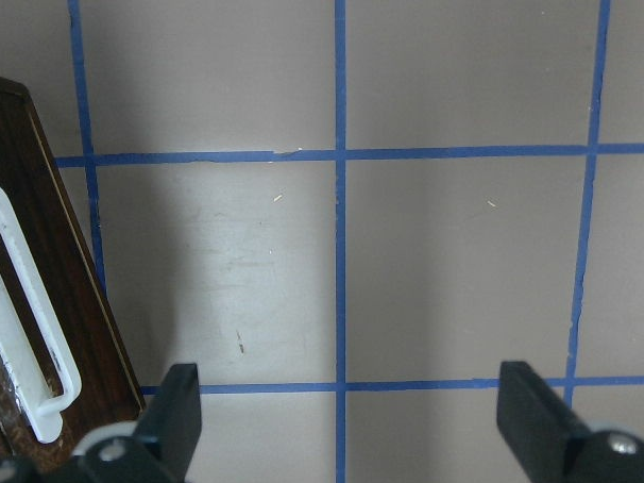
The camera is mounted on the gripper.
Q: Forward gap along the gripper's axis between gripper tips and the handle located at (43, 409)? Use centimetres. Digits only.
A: 15.7
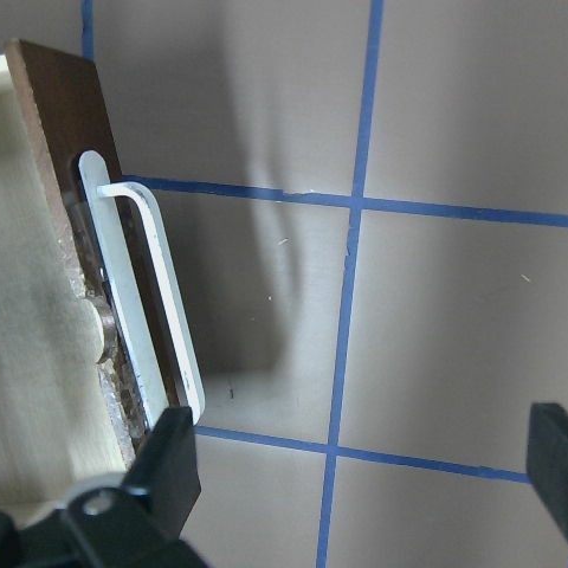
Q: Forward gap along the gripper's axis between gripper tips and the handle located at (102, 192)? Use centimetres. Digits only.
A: 17.6
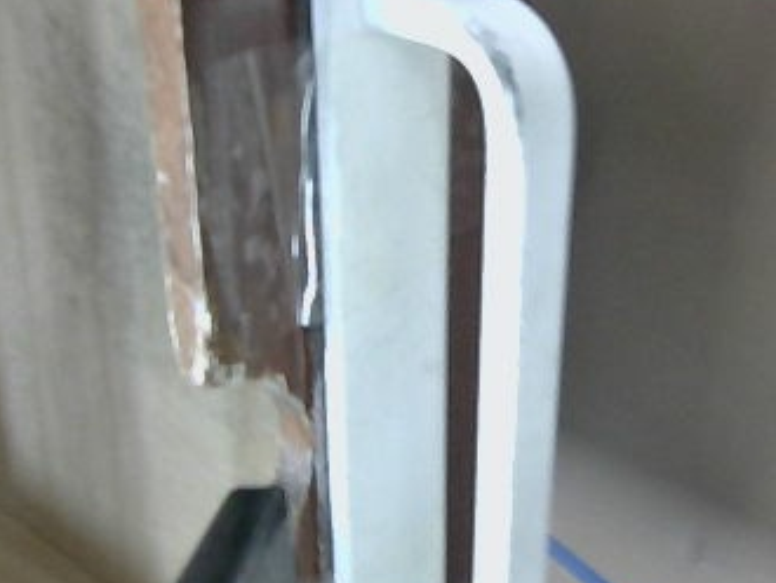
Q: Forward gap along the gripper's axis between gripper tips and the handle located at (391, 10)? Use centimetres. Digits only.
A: 1.1
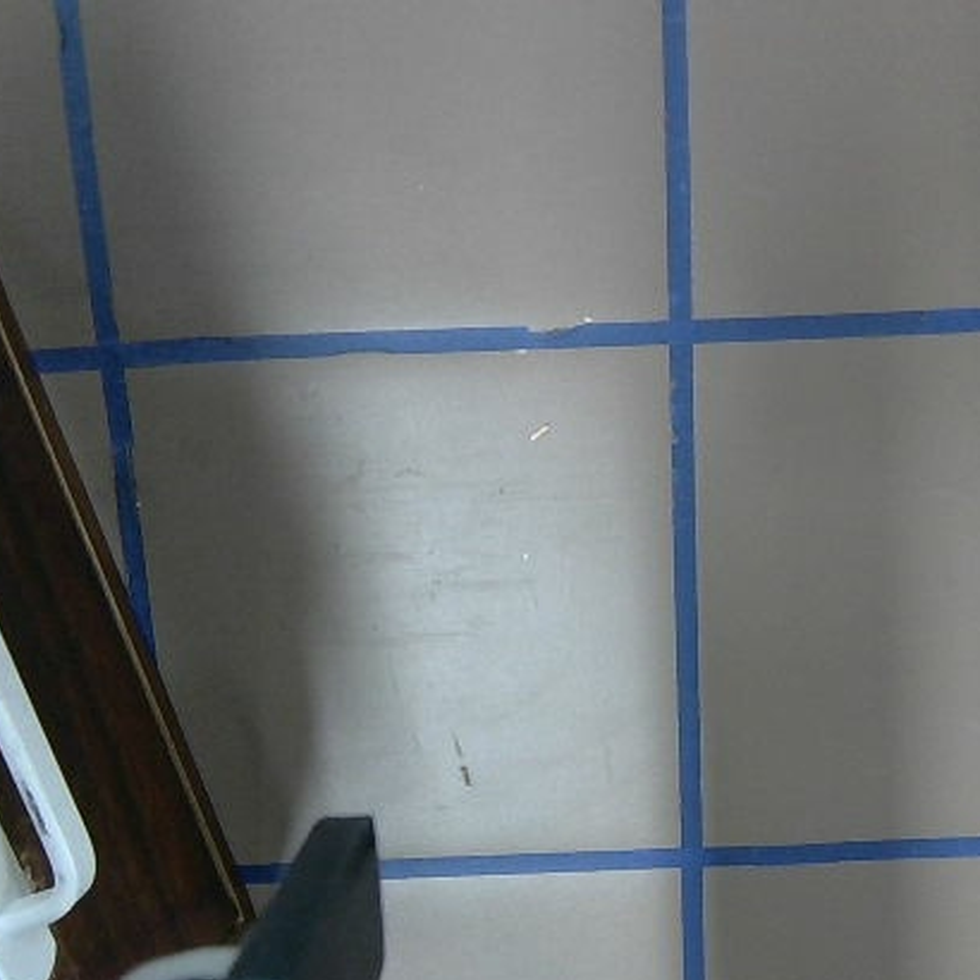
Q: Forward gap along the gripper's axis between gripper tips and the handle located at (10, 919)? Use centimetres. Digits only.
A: 15.4
